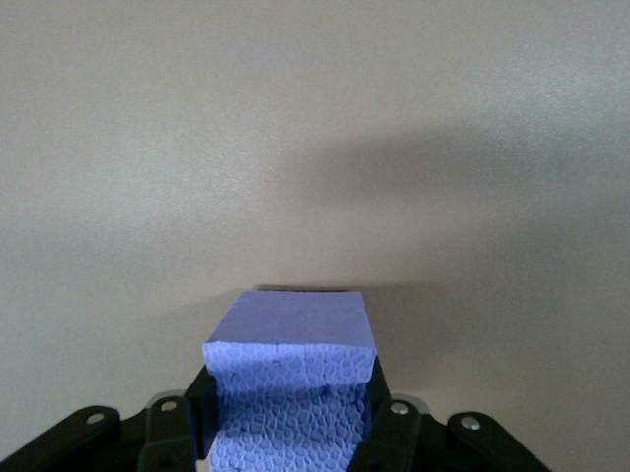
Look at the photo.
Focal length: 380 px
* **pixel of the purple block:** [290, 388]
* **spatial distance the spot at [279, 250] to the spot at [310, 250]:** 0.016 m
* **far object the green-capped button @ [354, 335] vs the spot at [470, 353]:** no green-capped button visible
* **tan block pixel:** no tan block in this image
